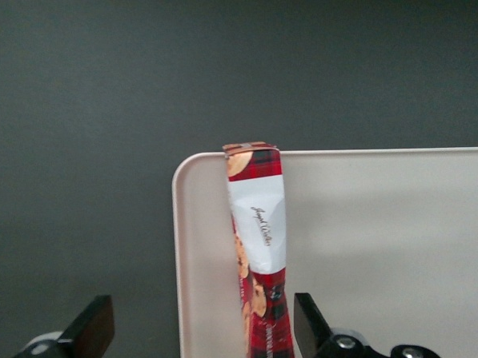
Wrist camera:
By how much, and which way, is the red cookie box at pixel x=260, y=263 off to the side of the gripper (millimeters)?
From here, 38 millimeters to the right.
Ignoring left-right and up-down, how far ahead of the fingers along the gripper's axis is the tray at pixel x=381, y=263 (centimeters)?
Looks like 13.6 centimeters.
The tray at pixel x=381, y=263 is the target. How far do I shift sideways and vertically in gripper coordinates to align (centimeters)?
The gripper should go 16.8 centimeters to the right and 3.7 centimeters down.
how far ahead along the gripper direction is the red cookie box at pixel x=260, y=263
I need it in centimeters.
Roughly 5.5 centimeters.
